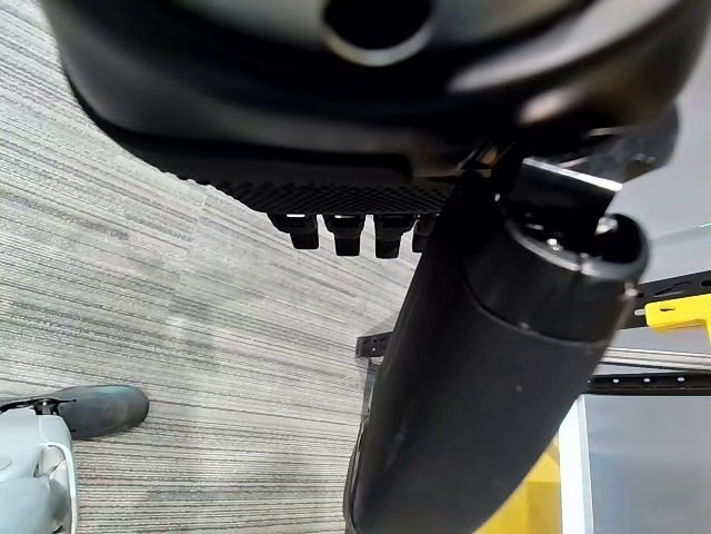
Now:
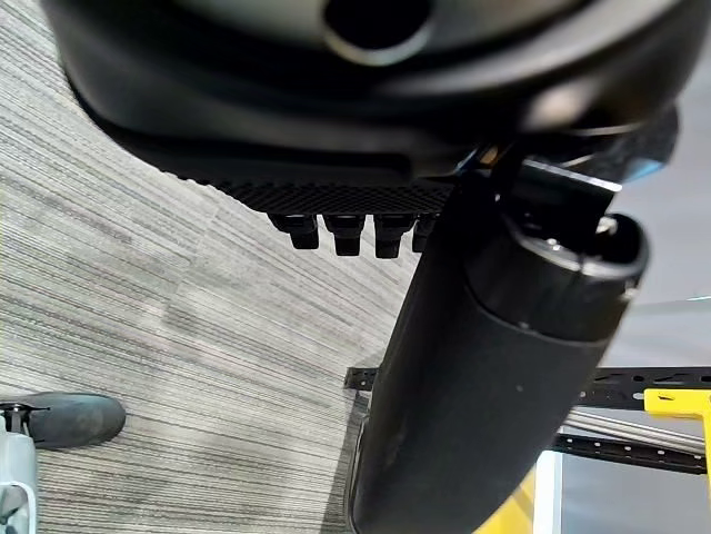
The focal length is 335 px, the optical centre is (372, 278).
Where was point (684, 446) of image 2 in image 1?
[702, 365]
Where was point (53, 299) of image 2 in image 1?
[64, 301]
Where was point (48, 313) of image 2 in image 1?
[60, 314]
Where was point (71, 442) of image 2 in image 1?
[101, 430]
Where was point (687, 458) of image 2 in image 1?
[706, 380]
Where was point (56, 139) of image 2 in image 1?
[41, 147]
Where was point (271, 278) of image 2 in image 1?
[270, 259]
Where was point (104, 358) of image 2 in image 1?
[120, 351]
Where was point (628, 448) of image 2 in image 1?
[647, 380]
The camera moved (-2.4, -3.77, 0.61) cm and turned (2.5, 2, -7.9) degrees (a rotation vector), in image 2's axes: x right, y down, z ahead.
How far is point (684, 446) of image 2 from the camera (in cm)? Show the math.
Same point in image 1: (702, 365)
Lens distortion: small
Without the rotation = (702, 365) rotated by (-2.5, -2, 7.9) degrees = (669, 421)
Parallax in y = 421 − 446 = -25 px
Pixels from centre = 421 − 278 = 143 px
Depth = (focal length × move down − pixels from centre × move ahead) / parallax = (335 × (-3.77) − 143 × 0.61) / (-25) = (-1262.95 − 87.23) / (-25) = -1350.18 / (-25) = 54.0 cm
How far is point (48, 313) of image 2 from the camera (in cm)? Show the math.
Same point in image 1: (60, 314)
Lens distortion: small
Without the rotation = (60, 314) rotated by (-2.5, -2, 7.9) degrees = (33, 285)
Parallax in y = 285 − 313 = -28 px
Pixels from centre = 285 − 278 = 7 px
Depth = (focal length × move down − pixels from centre × move ahead) / parallax = (335 × (-3.77) − 7 × 0.61) / (-28) = (-1262.95 − 4.27) / (-28) = -1267.22 / (-28) = 45.3 cm
